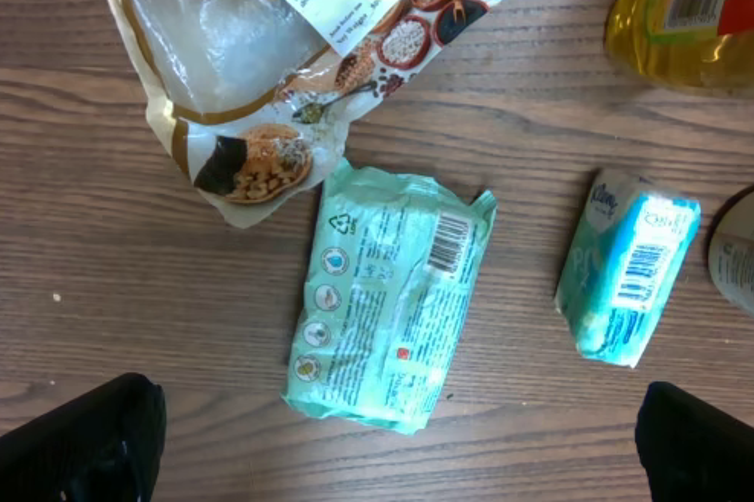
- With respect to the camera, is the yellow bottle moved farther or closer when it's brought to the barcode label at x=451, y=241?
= farther
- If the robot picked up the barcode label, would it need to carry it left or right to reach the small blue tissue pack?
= right
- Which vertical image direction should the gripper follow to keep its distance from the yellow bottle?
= down
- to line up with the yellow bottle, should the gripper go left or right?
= right
